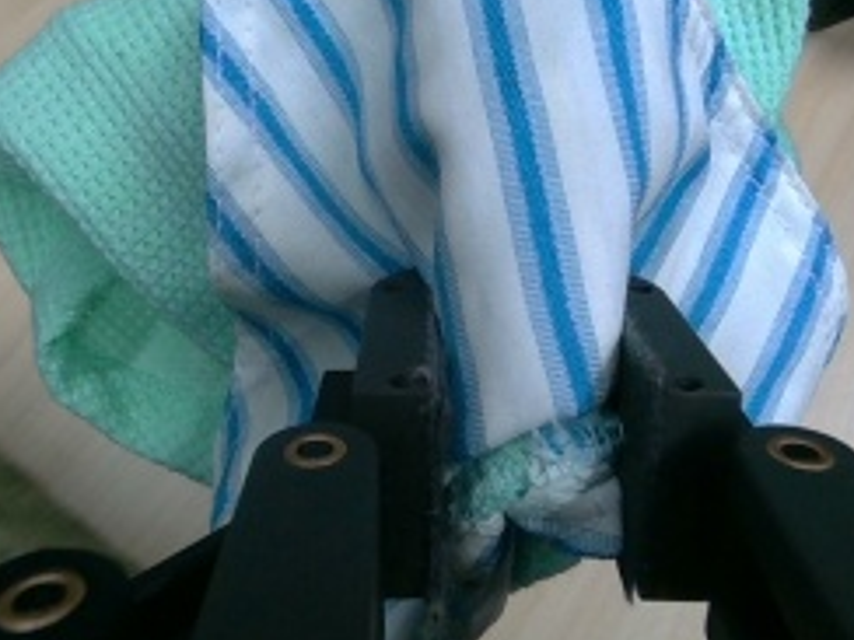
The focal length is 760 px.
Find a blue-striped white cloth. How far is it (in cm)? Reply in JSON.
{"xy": [488, 127], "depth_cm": 8.5}
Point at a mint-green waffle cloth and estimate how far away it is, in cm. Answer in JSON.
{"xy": [64, 145], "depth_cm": 11.1}
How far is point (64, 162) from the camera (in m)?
0.110
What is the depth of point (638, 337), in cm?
8.5
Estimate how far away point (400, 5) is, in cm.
9.3
